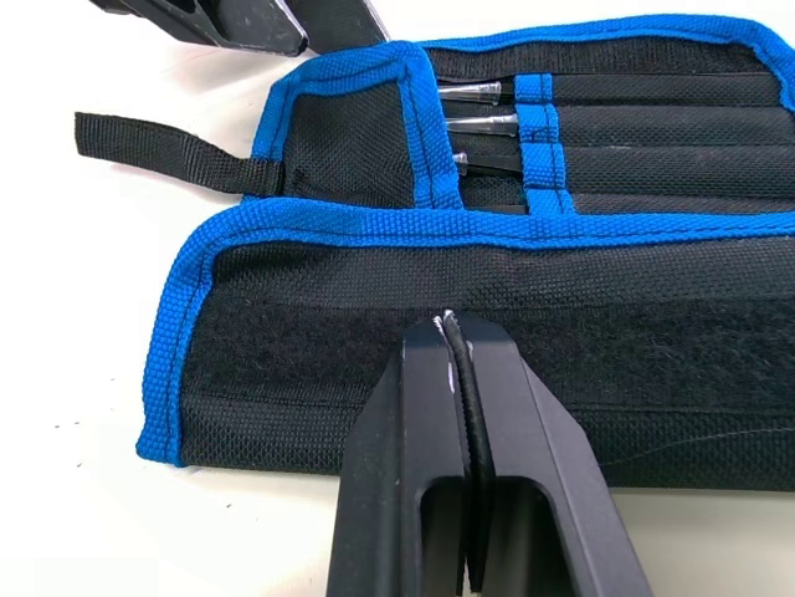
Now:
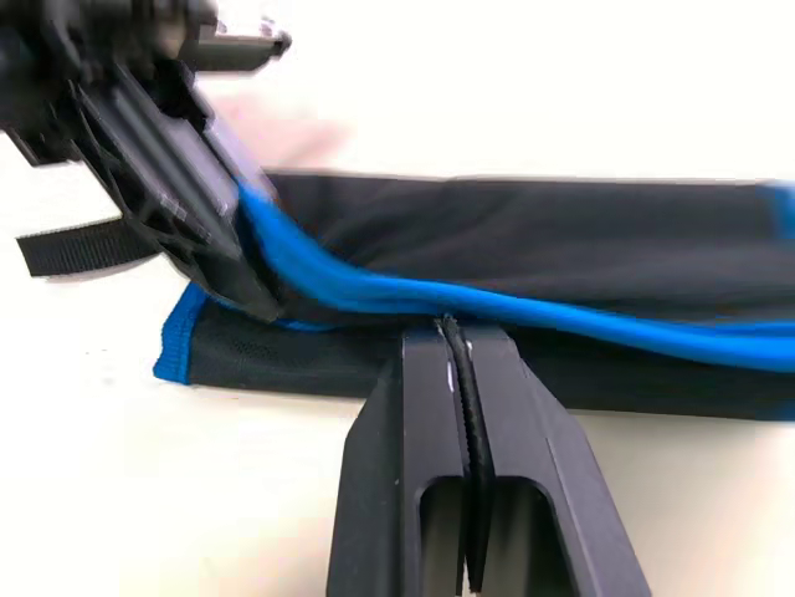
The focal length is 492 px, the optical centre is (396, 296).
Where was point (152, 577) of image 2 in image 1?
out of view
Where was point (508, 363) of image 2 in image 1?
on the gripper
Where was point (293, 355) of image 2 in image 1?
[325, 418]
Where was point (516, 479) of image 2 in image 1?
on the gripper
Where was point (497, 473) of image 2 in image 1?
on the gripper
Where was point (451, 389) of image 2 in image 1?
on the gripper
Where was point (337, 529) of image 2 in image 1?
on the gripper
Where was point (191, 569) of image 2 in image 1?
out of view
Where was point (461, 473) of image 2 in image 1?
on the gripper
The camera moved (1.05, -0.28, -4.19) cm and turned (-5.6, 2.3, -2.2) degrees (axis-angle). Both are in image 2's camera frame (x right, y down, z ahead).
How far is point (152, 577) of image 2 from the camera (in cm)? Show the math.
In image 1: out of view, so can't triangulate
Estimated depth ≈ 11.9 cm
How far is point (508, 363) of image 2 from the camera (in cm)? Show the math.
In image 1: it moves with the camera, so can't triangulate
Estimated depth ≈ 7.2 cm
